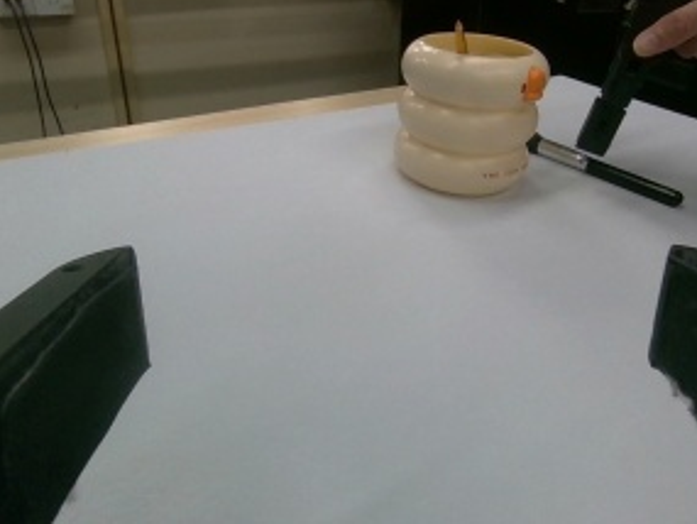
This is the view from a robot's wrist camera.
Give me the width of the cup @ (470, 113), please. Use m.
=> For the cup @ (470, 113), the width is 0.094m.
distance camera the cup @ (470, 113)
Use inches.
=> Seen from the camera, the cup @ (470, 113) lies at a depth of 13.9in.
